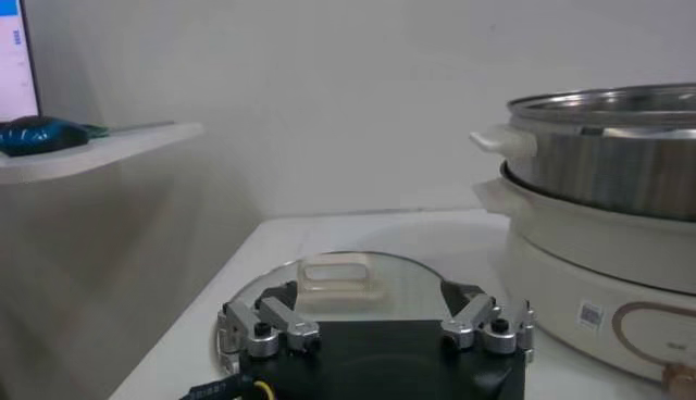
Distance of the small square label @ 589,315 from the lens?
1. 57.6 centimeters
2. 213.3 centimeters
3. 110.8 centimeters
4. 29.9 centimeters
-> 4.
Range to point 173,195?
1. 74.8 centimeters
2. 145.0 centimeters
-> 1.
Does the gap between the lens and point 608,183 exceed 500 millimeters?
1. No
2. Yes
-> 1.
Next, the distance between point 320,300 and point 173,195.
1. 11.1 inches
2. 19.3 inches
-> 2.
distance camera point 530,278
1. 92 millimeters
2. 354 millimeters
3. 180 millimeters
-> 2.
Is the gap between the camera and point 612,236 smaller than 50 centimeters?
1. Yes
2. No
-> 1.
